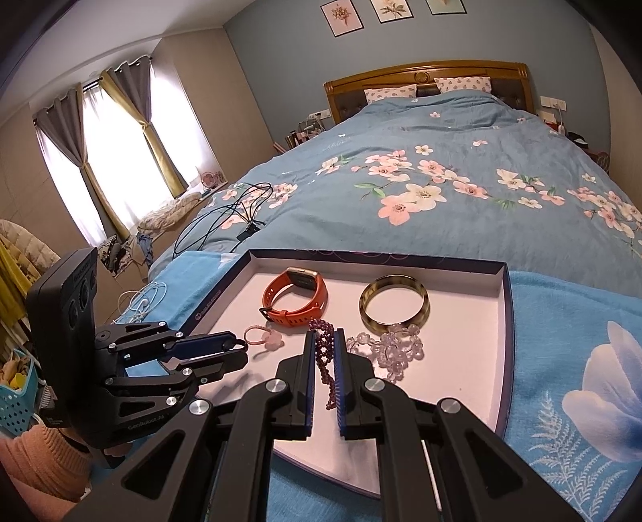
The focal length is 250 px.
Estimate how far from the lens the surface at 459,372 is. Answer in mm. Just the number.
148
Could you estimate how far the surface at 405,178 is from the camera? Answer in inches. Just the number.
20.0
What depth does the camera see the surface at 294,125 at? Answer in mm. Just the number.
2333
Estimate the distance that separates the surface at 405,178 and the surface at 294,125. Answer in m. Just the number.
2.390
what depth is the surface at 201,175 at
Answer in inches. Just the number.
91.1
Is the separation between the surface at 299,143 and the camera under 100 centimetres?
No
